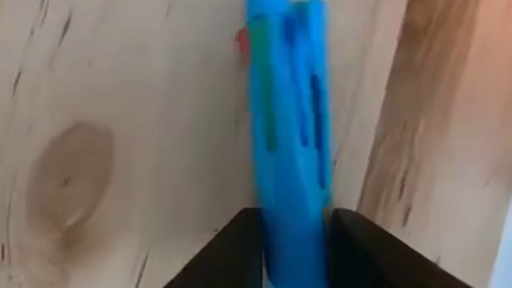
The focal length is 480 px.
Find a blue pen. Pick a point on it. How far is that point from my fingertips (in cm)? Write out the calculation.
Where the fingertips would meet: pixel (293, 225), depth ≈ 10.9 cm
Blue pen: pixel (287, 129), depth ≈ 8.5 cm
Ahead = object depth − fingertip depth = 8.5 − 10.9 = -2.4 cm
Right of the fingertips ≈ -0.4 cm
Down from the fingertips ≈ -2.1 cm
Total distance = √(ahead² + right² + down²) = √((-2.4)² + (-0.4)² + (-2.1)²) = 3.2 cm
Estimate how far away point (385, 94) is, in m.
0.095
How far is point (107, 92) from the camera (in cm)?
9.4
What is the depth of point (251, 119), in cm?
9.5
